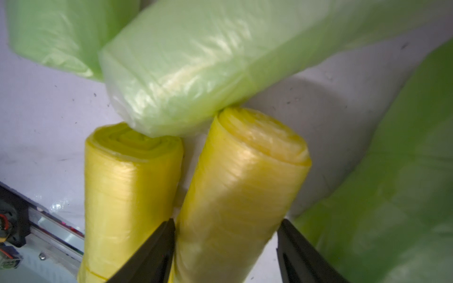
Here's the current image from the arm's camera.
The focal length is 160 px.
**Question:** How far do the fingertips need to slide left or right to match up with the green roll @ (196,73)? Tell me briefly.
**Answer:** Just about 1.0 centimeters to the left.

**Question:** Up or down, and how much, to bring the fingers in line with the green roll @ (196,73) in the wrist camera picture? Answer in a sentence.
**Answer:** Shift 8.2 centimeters up to line up.

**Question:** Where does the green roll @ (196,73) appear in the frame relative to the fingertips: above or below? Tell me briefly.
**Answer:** The green roll @ (196,73) appears above the fingertips in the frame.

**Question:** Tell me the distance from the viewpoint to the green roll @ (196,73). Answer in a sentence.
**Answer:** I'd estimate 5.4 centimeters.

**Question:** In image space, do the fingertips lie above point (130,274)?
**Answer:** Yes.

